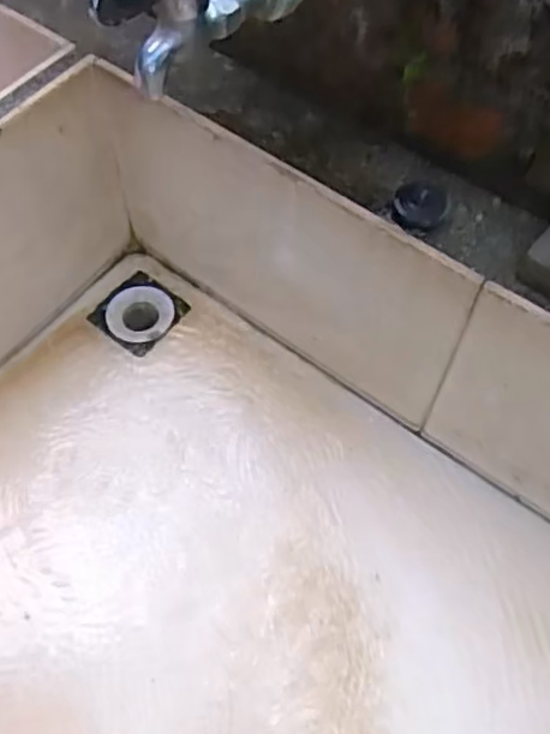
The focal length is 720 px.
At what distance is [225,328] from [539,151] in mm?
306

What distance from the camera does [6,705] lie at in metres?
0.488

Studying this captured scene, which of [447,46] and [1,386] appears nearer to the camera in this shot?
[447,46]

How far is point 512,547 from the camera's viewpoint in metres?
0.546

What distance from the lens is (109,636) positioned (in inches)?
20.45

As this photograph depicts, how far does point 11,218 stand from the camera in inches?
22.67

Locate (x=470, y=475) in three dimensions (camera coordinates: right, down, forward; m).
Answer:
(0.155, 0.086, 0.574)

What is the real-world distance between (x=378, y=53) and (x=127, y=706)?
1.524ft

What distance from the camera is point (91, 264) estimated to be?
0.683m

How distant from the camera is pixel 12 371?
24.84 inches

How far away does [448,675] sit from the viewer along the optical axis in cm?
50.6

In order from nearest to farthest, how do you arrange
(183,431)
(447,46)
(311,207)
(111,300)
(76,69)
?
(447,46), (311,207), (76,69), (183,431), (111,300)

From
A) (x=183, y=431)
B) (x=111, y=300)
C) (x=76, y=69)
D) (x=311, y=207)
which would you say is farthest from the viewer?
(x=111, y=300)

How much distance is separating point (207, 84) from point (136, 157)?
115 mm

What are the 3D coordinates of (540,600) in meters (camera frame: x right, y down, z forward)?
(0.194, 0.170, 0.527)

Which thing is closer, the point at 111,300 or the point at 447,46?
the point at 447,46

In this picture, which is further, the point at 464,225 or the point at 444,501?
the point at 444,501

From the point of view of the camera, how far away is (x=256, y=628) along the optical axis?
523 millimetres

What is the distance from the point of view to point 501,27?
1.314 ft

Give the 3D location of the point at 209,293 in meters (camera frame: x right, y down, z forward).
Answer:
(-0.060, -0.068, 0.670)

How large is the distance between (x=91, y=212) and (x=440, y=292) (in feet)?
1.106

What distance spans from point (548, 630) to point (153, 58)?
0.458m

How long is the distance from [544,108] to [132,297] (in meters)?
0.395
